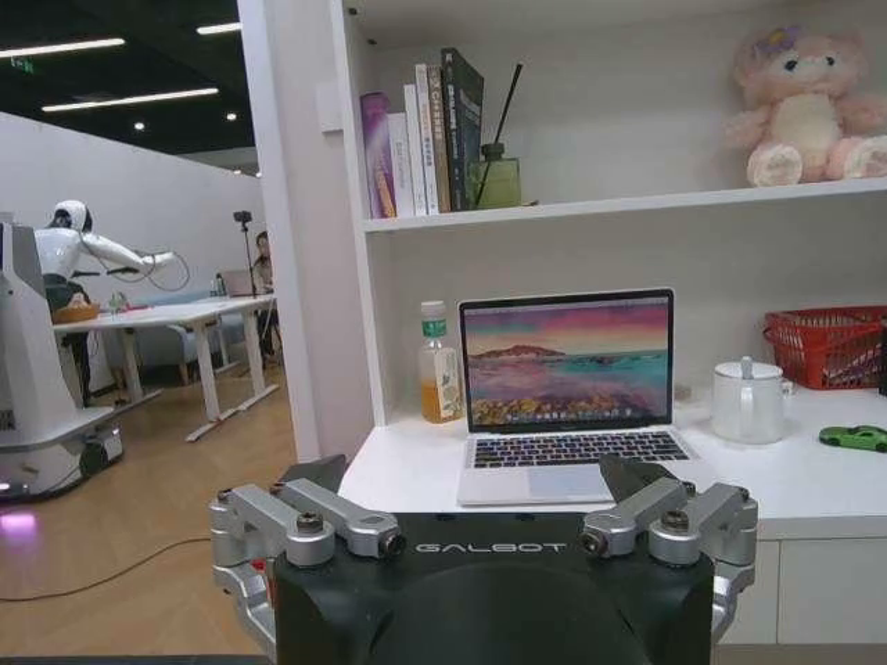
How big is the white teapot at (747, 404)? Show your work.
True size ≈ 12.1 cm
Opposite edges: (747, 356), (747, 444)
Size in pixels = 444 - 356 = 88 px
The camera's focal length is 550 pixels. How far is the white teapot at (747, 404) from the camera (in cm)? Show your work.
Distance from the camera = focal length * true size / size in pixels = 550 * 12.1 / 88 = 75.6 cm
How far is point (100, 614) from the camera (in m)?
1.703
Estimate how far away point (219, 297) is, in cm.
486.5
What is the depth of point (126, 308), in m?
3.753
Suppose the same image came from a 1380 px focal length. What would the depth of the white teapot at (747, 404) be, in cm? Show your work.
Distance from the camera = focal length * true size / size in pixels = 1380 * 12.1 / 88 = 189.8 cm
